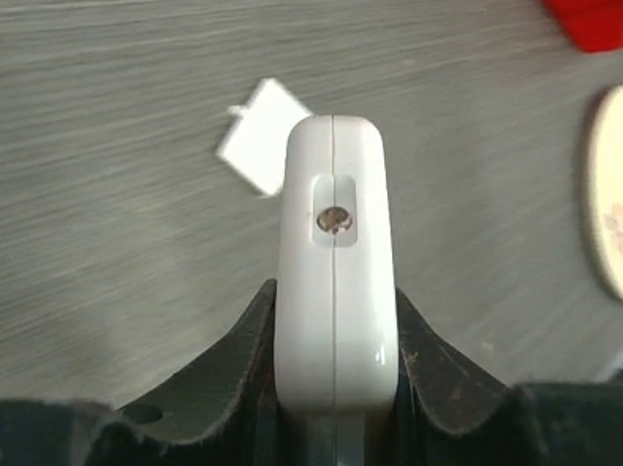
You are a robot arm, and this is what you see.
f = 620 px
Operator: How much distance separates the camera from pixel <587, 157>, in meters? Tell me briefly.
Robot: Depth: 0.514 m.
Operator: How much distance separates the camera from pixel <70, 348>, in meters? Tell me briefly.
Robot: Depth: 0.232 m.
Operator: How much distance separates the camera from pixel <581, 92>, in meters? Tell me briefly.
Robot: Depth: 0.524 m.
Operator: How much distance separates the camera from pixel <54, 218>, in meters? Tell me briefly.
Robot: Depth: 0.230 m.
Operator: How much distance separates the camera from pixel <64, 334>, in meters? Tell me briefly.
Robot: Depth: 0.231 m.
